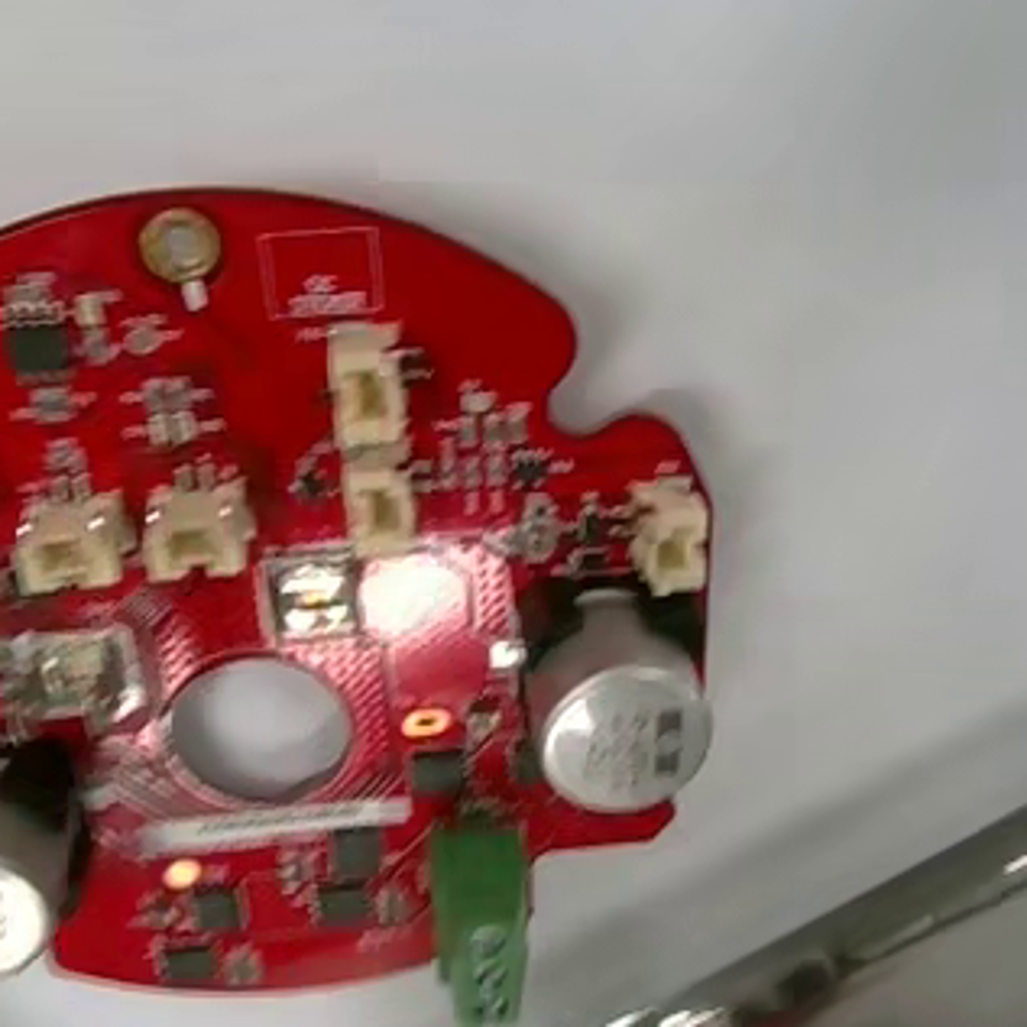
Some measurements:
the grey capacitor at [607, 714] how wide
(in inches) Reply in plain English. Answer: A grasp on the grey capacitor at [607, 714] requires a jaw opening of about 0.7 inches.
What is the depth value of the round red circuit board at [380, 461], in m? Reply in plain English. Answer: Relative to the camera, the round red circuit board at [380, 461] sits at a depth of 0.112 metres.
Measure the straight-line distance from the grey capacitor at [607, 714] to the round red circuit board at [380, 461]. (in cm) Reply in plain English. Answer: Straight-line distance, the grey capacitor at [607, 714] to the round red circuit board at [380, 461]: 3.0 centimetres.
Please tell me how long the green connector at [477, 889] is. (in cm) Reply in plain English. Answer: Based on the photo, the length of the green connector at [477, 889] is estimated at 2.1 centimetres.
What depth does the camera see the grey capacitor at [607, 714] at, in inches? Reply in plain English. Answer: The grey capacitor at [607, 714] lies at roughly 4.4 inches from the camera.
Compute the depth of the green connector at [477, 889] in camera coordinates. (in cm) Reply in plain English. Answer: Measured from the camera, the green connector at [477, 889] is 13.0 centimetres away.
